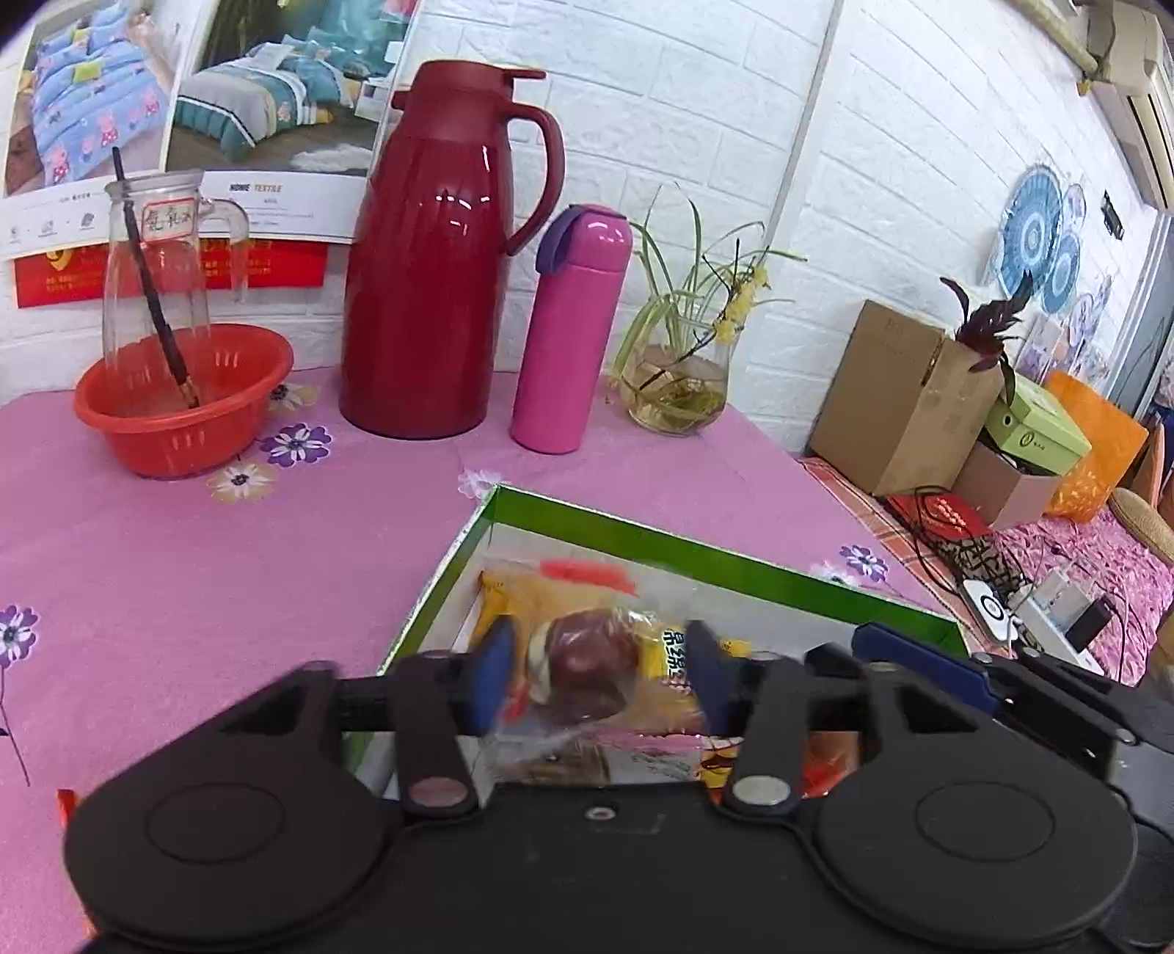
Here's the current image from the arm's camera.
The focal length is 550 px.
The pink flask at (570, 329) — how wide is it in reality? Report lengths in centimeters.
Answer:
6.1
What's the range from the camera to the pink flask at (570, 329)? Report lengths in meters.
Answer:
0.388
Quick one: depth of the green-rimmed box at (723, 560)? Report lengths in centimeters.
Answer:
26.8
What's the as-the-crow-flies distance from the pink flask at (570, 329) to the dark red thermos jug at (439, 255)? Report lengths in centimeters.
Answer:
11.2
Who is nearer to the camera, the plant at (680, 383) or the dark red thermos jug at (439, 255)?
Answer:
dark red thermos jug
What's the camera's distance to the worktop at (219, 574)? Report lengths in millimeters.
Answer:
253
